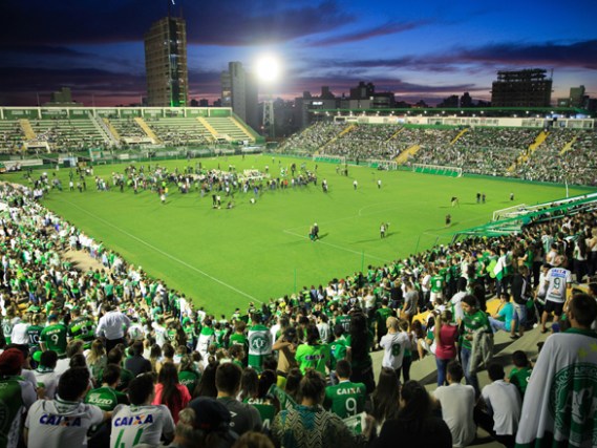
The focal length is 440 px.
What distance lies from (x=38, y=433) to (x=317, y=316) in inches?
310

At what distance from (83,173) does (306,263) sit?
43813 mm

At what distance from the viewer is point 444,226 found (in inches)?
1256

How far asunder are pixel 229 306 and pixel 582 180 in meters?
47.6

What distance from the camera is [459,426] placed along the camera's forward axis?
5113 millimetres

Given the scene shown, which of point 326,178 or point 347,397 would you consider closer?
point 347,397

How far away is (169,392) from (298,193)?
133 ft

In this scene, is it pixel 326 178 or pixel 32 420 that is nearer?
pixel 32 420

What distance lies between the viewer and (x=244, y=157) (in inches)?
3084

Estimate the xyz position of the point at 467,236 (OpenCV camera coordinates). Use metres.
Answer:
(10.25, 0.76, 26.76)

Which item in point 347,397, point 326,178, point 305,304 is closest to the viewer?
point 347,397

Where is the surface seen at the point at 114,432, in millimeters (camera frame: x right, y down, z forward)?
(-1626, 1850, 3938)

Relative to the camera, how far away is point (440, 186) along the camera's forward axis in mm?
50209

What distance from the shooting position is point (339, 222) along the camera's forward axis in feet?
108

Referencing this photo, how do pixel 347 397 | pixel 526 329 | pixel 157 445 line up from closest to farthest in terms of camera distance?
pixel 157 445, pixel 347 397, pixel 526 329

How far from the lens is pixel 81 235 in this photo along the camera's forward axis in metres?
26.5

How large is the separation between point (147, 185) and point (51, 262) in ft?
88.0

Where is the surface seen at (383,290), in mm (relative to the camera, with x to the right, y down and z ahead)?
(2757, 2142, 14329)

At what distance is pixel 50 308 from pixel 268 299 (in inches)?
368

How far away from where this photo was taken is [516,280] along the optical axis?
9725 mm

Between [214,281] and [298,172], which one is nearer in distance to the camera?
[214,281]

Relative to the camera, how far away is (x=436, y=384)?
785cm

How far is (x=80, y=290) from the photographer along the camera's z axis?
57.9 feet
